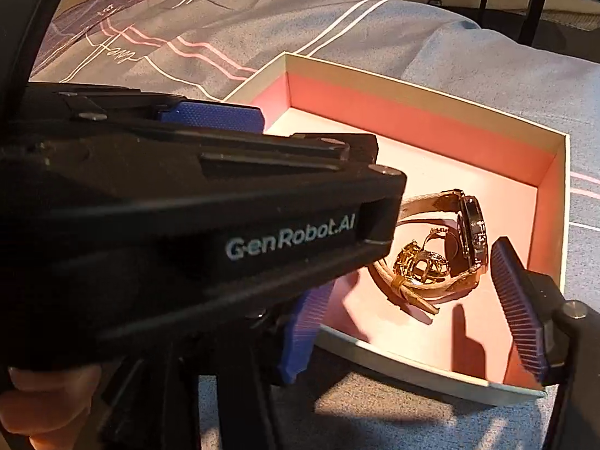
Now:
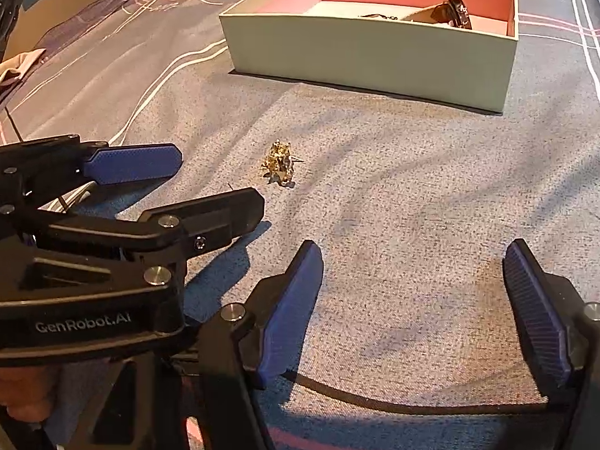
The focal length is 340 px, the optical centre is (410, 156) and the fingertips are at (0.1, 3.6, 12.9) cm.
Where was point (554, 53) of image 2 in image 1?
[591, 266]
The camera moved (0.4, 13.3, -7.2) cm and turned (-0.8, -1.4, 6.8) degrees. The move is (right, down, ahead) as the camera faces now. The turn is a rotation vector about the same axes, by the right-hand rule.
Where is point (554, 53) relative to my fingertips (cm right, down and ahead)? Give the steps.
Match in image 1: (591, 266)
Lens distortion: too large to triangulate
Depth: about 24.7 cm
Right of the camera: about 11.6 cm
Down from the camera: about -8.4 cm
Offset = (right, down, depth) - fingertips = (11.6, -8.4, 24.7) - (0.1, 3.6, 12.9) = (11.5, -12.0, 11.8) cm
Between the fingers? no
